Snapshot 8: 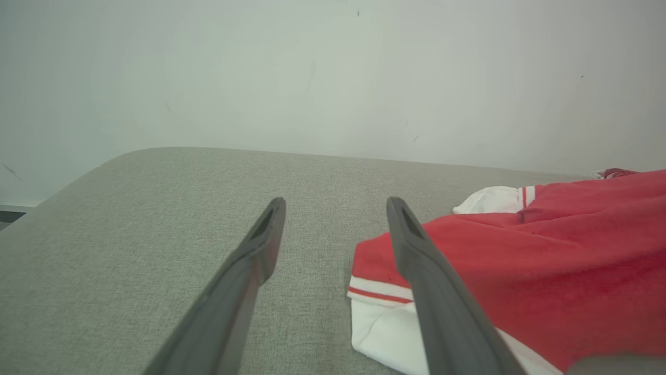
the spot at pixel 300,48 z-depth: 20 in
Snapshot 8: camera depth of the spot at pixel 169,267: 8 in
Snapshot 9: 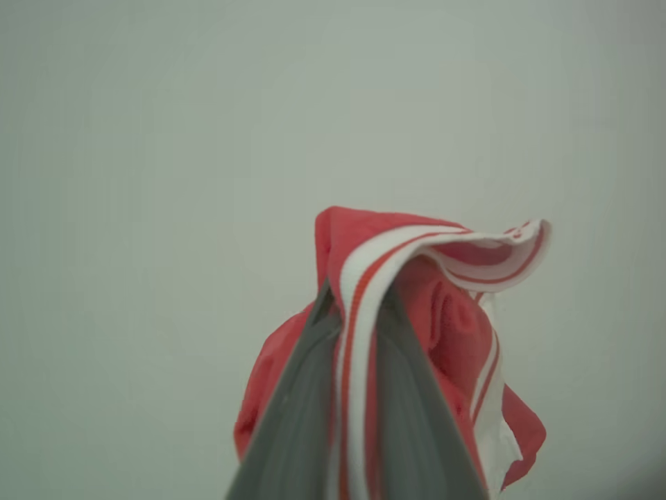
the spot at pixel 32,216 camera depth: 13 in
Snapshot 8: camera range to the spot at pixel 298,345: 7 in
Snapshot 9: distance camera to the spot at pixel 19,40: 14 in
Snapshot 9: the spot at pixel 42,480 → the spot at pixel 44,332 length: 6 in
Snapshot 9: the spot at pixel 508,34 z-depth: 17 in
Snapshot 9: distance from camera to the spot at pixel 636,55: 18 in
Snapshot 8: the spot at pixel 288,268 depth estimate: 9 in
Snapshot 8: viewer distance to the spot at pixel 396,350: 7 in
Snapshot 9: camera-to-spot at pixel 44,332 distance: 13 in
